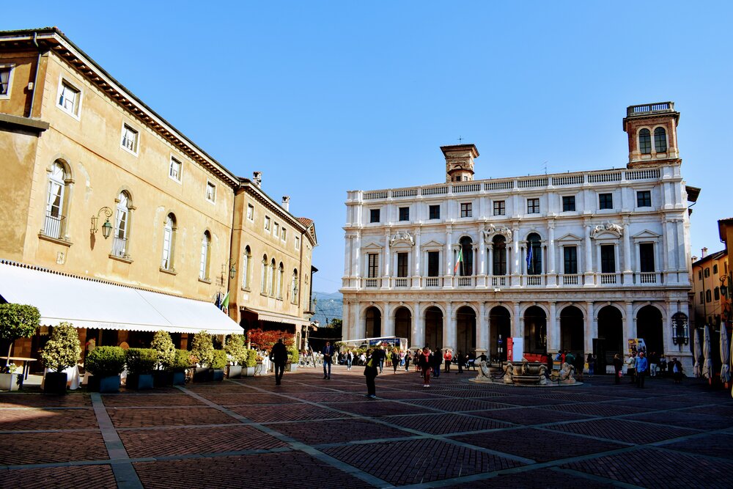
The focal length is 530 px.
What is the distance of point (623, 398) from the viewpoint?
67.4 feet

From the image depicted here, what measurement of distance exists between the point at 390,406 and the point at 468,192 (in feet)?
117

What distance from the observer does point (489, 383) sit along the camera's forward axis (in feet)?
86.3

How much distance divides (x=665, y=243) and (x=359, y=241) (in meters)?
25.8

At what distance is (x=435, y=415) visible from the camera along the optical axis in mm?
13734

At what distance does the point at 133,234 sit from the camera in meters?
20.7

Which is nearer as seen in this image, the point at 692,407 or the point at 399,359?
the point at 692,407

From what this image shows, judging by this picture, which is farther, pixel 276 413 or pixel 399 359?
pixel 399 359

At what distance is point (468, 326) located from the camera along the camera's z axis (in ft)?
165

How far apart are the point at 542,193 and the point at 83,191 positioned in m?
37.8

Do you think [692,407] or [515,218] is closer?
[692,407]

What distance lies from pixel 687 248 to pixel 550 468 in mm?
40818

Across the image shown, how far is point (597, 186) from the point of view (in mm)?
44656

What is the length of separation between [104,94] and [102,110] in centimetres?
60

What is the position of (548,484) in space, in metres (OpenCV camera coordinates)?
(2.47, 3.26, 7.23)

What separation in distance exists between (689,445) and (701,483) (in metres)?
3.40

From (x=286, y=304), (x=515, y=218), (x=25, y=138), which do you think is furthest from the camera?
(x=515, y=218)

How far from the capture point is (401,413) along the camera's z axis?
1373 cm

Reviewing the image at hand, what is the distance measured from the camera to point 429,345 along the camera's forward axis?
50500 millimetres

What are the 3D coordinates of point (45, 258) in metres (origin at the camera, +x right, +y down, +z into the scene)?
(-9.72, 0.42, 16.16)

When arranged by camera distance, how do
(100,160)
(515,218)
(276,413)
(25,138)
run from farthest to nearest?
(515,218)
(100,160)
(25,138)
(276,413)

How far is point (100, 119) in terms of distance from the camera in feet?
62.0

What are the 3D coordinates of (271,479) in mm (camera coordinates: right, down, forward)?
(-1247, 3092, 7020)
